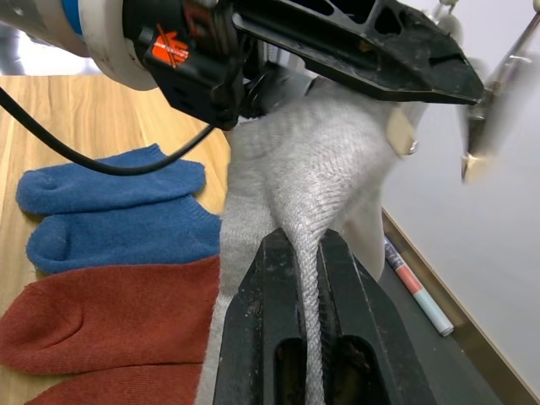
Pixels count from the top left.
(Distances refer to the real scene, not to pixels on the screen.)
Between the spot at pixel (409,13) and the spot at pixel (337,60), what's the distance?

around 2.8 centimeters

What's the depth to the grey sock @ (311,168)?

around 9.6 centimeters

Depth check: which is nearer the camera, the spot at pixel (94,215) or the spot at pixel (327,67)?

the spot at pixel (327,67)

how far apart the spot at pixel (94,215) and the grey sock @ (311,168)

around 26.7 centimeters

What's the depth of the spot at pixel (299,27) in this frame?

around 10.2 centimeters

Straight-line distance, the spot at pixel (327,67) to the spot at pixel (299,27)?

around 1.5 centimeters

